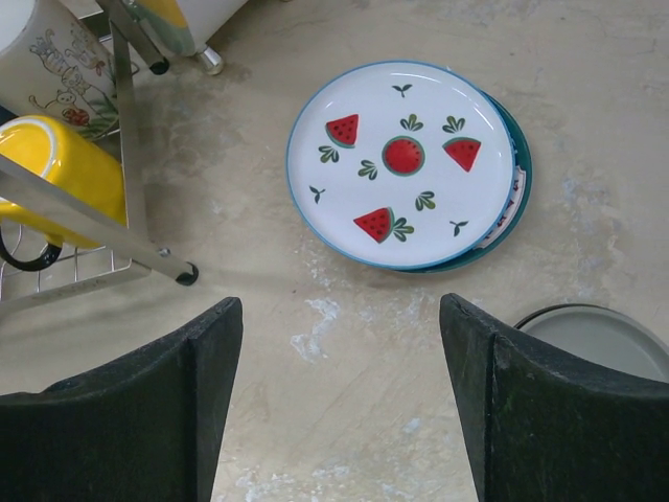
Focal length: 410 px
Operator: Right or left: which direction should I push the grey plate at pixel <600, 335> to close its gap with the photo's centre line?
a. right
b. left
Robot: b
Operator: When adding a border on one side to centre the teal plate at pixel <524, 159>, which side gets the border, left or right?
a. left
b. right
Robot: b
